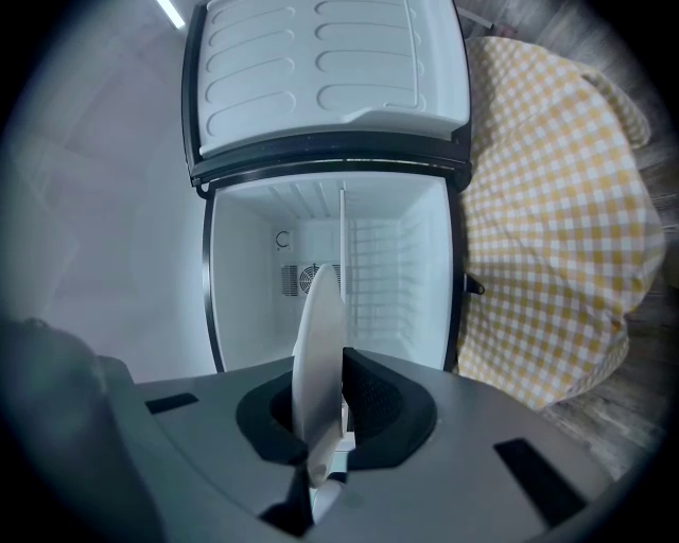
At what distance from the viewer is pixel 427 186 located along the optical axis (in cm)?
23.6

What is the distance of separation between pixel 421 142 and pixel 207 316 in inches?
17.61

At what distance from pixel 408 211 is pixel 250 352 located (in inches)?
19.67

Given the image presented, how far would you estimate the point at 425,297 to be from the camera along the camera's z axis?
29.9 centimetres

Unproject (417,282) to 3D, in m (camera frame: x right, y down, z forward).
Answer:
(0.175, 0.024, 0.339)

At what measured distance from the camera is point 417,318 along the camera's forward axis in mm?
336

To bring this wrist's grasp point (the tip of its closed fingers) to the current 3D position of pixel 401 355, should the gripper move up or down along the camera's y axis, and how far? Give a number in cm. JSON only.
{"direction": "down", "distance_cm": 15.5}

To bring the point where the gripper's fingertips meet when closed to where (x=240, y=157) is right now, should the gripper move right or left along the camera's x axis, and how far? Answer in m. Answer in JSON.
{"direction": "left", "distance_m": 0.133}

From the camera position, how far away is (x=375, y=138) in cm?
17.0

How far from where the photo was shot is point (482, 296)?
0.202 meters

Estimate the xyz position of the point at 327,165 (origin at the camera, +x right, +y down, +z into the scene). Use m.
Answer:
(-0.019, -0.167, 0.225)

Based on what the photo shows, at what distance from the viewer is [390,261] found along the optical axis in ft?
1.399

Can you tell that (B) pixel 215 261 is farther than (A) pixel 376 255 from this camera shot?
No

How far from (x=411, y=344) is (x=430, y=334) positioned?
9.8 cm

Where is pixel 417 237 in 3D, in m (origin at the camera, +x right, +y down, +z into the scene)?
(0.173, -0.077, 0.331)

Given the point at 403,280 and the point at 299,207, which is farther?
the point at 403,280

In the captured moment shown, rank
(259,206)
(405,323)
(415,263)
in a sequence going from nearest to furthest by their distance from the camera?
(259,206), (415,263), (405,323)

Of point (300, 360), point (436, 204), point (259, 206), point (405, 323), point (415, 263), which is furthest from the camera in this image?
point (405, 323)

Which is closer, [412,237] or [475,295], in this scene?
[475,295]

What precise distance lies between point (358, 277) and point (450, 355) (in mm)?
284

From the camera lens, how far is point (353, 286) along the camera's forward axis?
1.438 feet

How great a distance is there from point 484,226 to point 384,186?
0.175 metres

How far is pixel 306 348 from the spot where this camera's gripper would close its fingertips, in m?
0.038

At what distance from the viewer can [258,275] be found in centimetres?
38.0

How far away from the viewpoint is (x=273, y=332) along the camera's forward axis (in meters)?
0.440

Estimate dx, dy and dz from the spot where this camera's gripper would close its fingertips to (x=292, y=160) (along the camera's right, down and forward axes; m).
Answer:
(-0.059, -0.209, 0.088)

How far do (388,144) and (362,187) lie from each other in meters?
0.089
